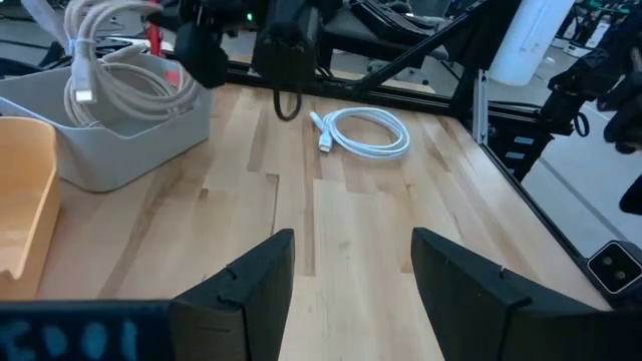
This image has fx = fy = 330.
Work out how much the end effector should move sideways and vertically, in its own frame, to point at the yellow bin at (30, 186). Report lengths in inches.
11.6 in left and 2.1 in down.

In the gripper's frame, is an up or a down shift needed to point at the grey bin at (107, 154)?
Down.

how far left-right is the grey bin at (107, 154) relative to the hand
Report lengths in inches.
8.8 in left.

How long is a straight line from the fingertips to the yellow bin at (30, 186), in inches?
14.0 in.

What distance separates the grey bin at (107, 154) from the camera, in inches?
12.4 in.

